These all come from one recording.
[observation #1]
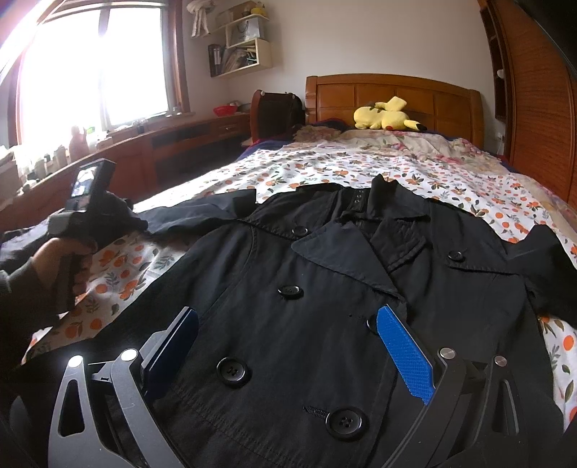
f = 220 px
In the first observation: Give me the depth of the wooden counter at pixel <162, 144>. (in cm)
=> 107.8
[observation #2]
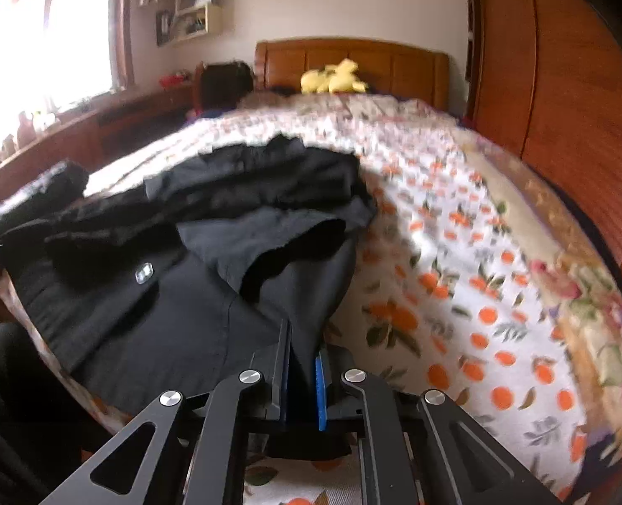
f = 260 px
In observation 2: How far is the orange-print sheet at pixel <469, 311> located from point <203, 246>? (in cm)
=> 27.8
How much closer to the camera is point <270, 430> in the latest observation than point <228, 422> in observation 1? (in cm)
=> 4.9
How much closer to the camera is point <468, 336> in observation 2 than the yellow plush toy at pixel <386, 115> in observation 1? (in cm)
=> 104.5
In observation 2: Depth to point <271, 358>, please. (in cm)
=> 8.8
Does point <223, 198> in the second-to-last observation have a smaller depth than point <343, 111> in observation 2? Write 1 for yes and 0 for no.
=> 1
